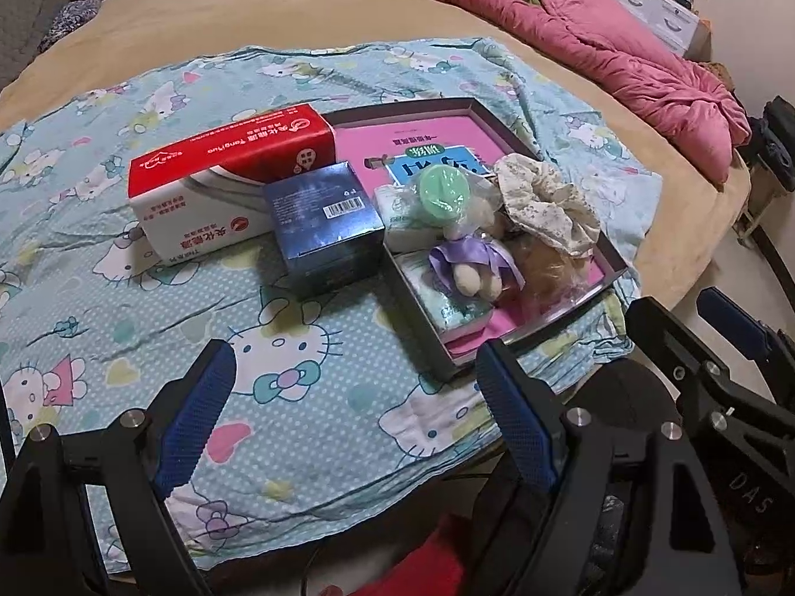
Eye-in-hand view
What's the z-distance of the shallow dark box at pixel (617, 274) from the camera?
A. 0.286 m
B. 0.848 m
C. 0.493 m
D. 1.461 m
A
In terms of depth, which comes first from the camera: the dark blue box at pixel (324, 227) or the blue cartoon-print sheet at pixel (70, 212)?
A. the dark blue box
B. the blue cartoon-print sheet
A
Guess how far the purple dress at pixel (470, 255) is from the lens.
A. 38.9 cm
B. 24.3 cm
B
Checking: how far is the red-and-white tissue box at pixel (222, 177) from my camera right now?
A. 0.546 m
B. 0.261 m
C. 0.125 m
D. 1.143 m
B
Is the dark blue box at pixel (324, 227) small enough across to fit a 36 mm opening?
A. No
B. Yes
A
